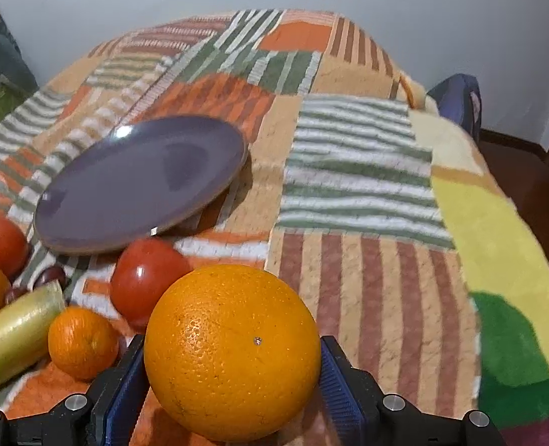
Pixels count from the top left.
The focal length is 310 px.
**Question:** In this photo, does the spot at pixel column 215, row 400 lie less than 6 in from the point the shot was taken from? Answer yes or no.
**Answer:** Yes

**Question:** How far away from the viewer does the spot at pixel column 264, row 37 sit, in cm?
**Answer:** The camera is 50.6 cm from the spot at pixel column 264, row 37.

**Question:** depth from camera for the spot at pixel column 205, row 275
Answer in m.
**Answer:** Its depth is about 0.101 m.

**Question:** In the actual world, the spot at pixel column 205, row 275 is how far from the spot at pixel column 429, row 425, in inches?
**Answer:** Straight line: 3.3 in.

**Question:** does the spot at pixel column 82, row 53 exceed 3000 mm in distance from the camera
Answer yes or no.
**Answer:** No

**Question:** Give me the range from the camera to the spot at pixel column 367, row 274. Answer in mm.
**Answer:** 170 mm or so.

